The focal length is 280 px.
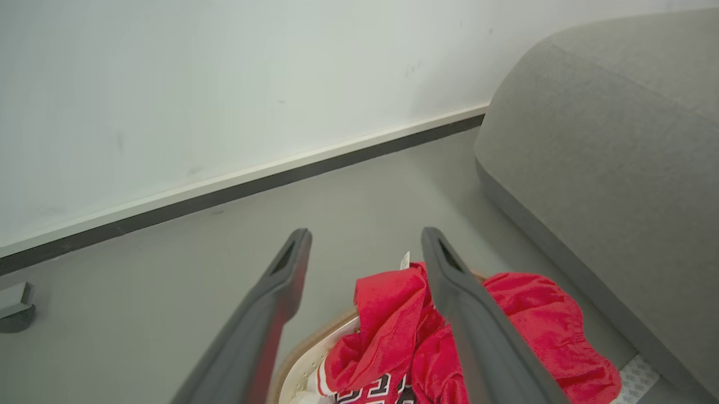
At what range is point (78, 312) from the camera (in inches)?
17.93

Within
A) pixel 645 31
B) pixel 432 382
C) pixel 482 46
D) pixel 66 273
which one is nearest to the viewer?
pixel 432 382

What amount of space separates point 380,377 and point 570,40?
20.13 inches

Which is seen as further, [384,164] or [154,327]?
[384,164]

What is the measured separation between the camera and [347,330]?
12.23 inches

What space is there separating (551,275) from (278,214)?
21.72 inches

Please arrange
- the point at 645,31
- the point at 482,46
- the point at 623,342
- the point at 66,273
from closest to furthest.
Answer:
the point at 645,31 → the point at 623,342 → the point at 66,273 → the point at 482,46

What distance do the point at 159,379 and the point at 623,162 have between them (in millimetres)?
693

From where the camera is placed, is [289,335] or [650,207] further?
[289,335]

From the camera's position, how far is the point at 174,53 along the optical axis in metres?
0.40

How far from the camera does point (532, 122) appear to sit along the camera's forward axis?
0.41 metres

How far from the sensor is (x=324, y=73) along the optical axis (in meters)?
0.51

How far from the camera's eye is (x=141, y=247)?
1.787ft

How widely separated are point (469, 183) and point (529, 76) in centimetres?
28.6

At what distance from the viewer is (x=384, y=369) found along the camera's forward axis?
0.960 ft

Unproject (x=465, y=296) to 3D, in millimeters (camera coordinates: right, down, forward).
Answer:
(29, 22, 74)

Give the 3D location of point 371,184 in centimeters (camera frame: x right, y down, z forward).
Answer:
(3.1, -7.1, 65.9)

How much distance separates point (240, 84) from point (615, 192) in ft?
1.88

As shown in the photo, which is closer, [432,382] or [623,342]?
[432,382]

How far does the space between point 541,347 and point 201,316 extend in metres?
0.49

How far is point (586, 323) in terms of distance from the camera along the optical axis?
0.44 m

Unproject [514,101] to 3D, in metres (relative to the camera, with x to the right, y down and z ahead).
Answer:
(0.249, -0.180, 0.430)

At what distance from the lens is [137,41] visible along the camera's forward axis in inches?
14.39
